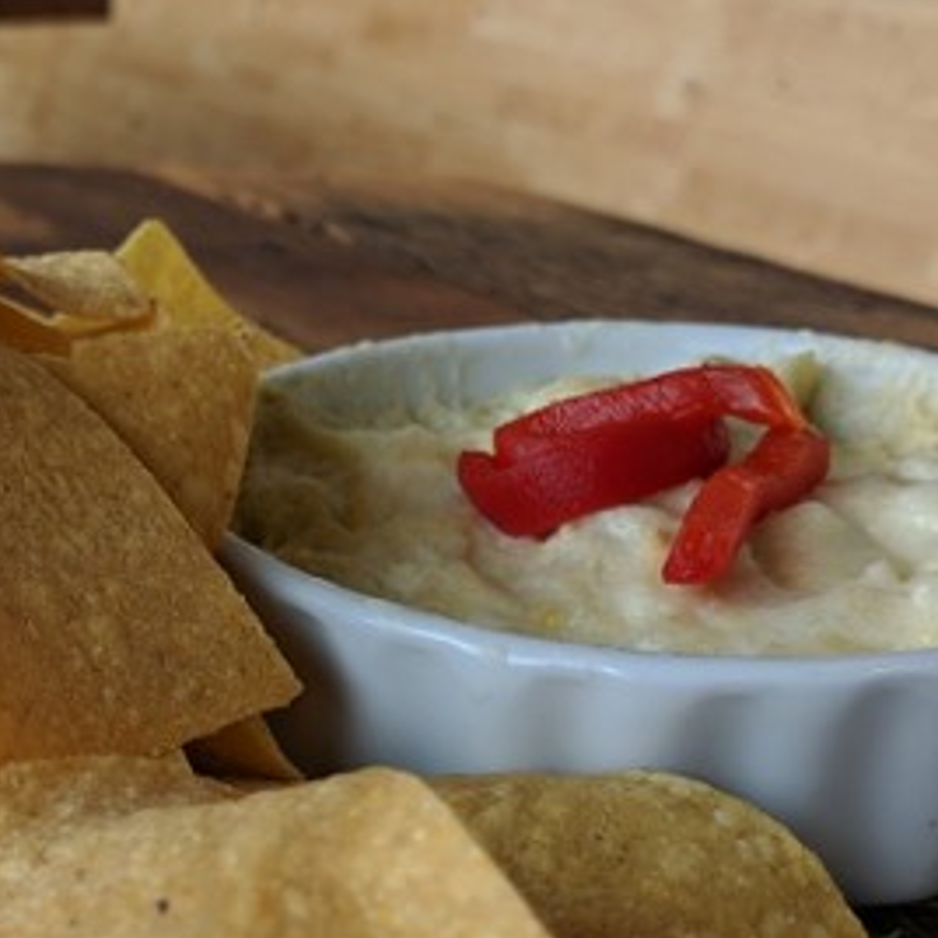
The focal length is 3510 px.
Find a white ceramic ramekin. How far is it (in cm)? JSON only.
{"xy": [775, 722], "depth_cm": 37.4}
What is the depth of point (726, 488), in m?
0.396
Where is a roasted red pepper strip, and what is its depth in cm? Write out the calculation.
Location: (617, 446)
Edges: (467, 495), (785, 386)
Apparent span = √((785 − 467)² + (495 − 386)²) = 336 px
True span ≈ 3.9 cm
Depth = focal length × true span ÷ apparent span = 3510 × 3.9 ÷ 336 = 40.7 cm
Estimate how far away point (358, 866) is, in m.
0.310
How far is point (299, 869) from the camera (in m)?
0.311
